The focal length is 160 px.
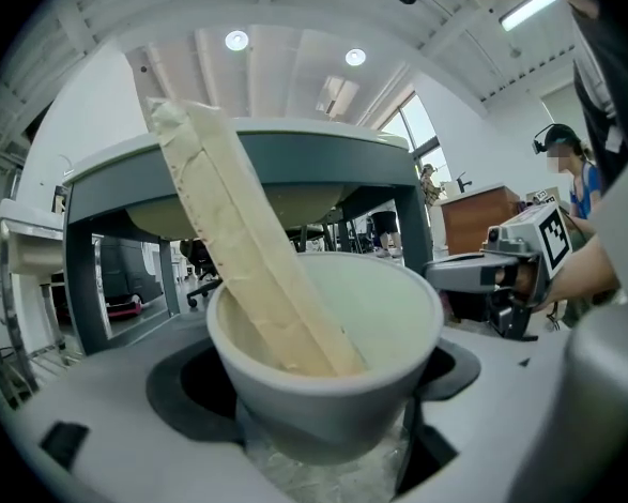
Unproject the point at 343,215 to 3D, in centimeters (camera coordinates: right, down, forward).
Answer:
(11.0, -13.2, 58.0)

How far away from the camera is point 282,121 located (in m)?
0.201

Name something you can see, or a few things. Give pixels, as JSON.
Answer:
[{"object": "white round ceramic cup", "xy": [334, 383]}]

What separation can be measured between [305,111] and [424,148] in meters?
4.363

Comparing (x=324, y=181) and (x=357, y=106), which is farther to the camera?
(x=357, y=106)

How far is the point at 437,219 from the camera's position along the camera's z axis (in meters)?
2.421

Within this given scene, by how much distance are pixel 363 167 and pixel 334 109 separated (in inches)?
253.39

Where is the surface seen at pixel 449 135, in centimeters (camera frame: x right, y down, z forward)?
(292.6, -251.9, 234.3)

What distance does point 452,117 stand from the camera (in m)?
2.114

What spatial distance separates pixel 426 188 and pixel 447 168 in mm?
1562

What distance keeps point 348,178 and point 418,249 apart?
196 mm

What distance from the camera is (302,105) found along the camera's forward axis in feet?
14.896

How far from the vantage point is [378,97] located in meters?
3.476

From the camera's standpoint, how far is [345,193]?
19.56 inches

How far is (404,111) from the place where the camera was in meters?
3.471

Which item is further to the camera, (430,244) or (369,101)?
(369,101)

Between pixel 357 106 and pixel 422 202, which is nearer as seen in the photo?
pixel 422 202

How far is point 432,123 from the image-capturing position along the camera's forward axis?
260.0 cm
